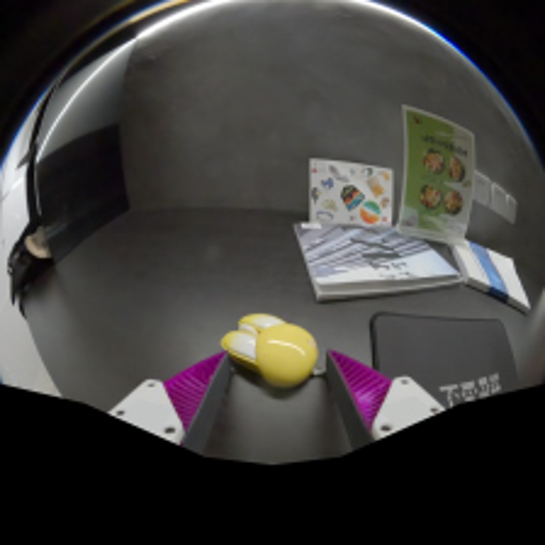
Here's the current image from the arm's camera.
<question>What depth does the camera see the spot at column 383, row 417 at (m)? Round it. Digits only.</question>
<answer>0.06</answer>
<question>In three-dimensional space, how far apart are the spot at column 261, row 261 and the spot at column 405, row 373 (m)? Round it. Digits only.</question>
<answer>0.27</answer>
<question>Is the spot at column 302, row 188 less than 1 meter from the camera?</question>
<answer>yes</answer>
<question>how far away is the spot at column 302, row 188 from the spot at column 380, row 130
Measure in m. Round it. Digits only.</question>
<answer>0.26</answer>
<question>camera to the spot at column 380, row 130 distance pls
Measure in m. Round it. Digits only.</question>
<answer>0.38</answer>
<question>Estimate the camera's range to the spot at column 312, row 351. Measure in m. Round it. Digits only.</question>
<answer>0.18</answer>
